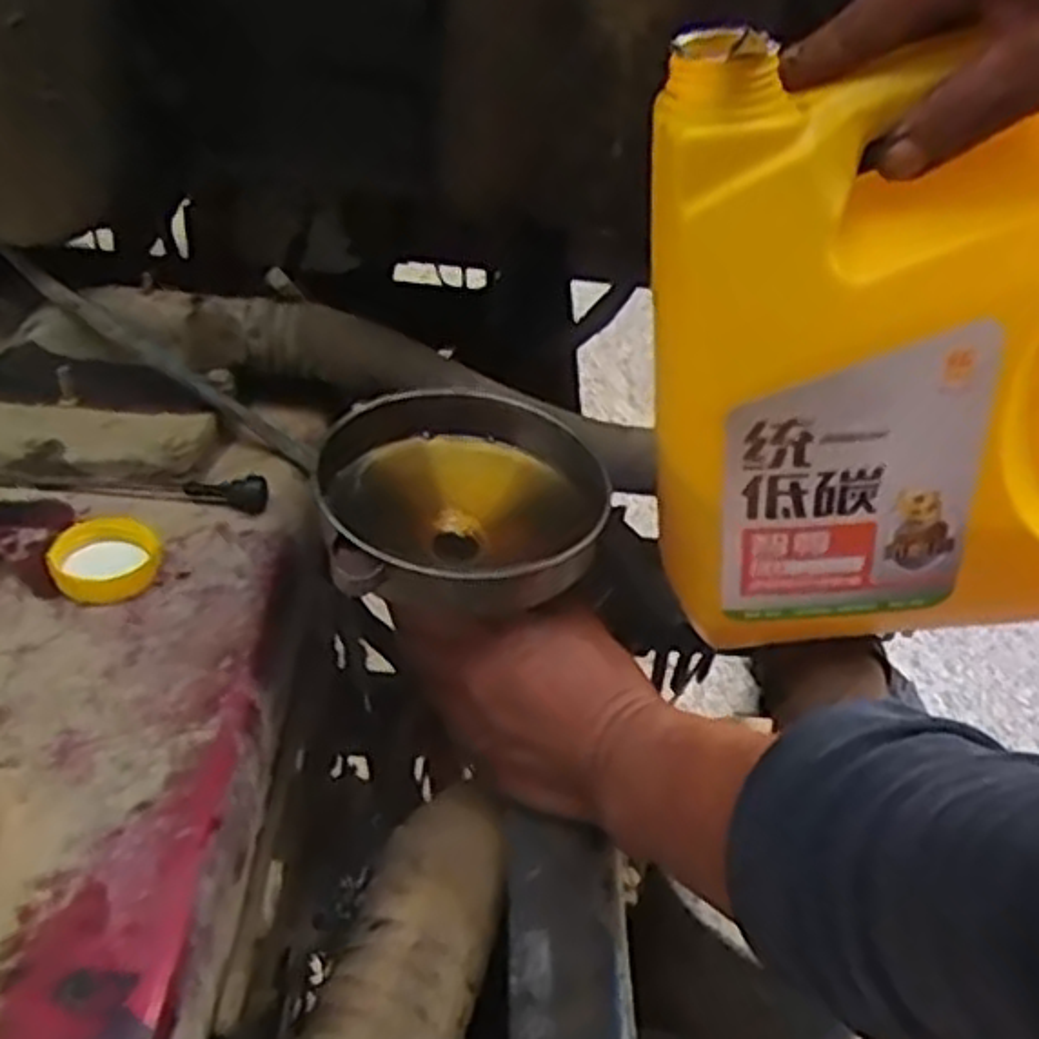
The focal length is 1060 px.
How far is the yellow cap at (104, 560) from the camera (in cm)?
49.7
